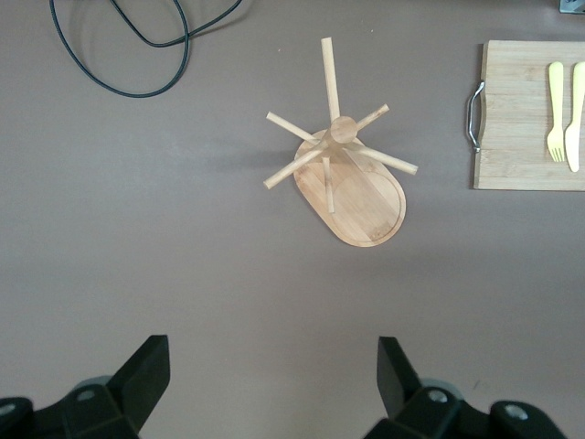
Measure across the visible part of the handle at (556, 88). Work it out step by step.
True span: about 10.1 cm
Opposite edges: (556, 61), (556, 125)
Apparent span = 125 - 61 = 64 px
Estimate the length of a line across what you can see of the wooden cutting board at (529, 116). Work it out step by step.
True span: about 23.7 cm
Opposite edges: (529, 189), (531, 42)
Apparent span = sqrt((531 - 529)^2 + (189 - 42)^2) = 147 px
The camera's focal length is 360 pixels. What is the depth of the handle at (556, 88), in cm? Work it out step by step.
Depth = focal length * true span / apparent span = 360 * 10.1 / 64 = 56.8 cm
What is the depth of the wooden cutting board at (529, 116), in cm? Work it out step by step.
Depth = focal length * true span / apparent span = 360 * 23.7 / 147 = 58.0 cm
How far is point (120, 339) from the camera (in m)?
0.633
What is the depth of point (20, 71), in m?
0.581
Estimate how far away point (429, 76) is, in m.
0.588
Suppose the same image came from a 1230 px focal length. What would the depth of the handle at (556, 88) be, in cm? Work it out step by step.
Depth = focal length * true span / apparent span = 1230 * 10.1 / 64 = 194.1 cm
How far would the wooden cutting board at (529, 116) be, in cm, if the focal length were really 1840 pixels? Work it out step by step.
Depth = focal length * true span / apparent span = 1840 * 23.7 / 147 = 296.7 cm
